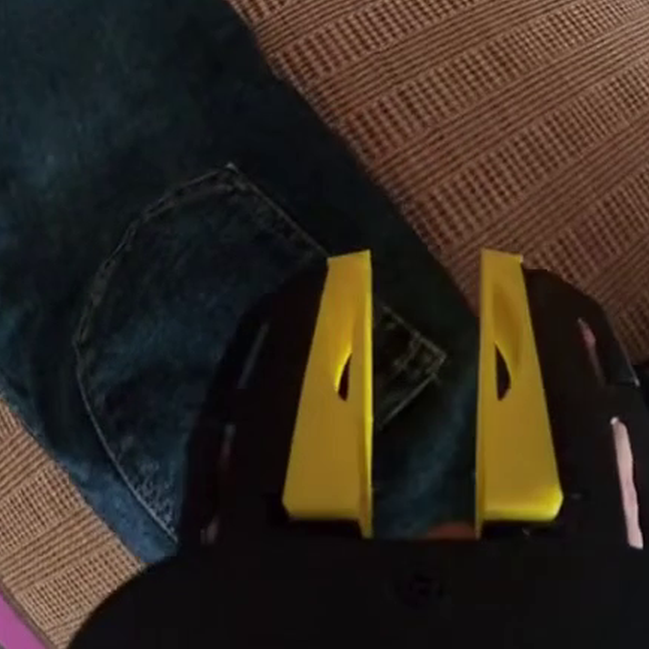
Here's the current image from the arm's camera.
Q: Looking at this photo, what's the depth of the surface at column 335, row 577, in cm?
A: approx. 5.2 centimetres
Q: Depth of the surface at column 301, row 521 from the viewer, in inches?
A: approx. 2.7 inches
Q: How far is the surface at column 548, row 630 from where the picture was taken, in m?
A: approx. 0.040 metres
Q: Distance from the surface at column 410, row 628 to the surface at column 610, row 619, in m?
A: approx. 0.025 metres
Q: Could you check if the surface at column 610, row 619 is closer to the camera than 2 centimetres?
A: no
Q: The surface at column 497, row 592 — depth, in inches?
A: approx. 1.8 inches
